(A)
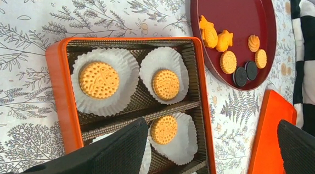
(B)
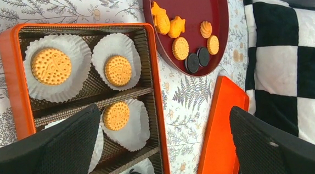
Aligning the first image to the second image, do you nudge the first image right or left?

left

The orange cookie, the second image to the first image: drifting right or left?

right

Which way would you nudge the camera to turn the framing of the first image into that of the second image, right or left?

right

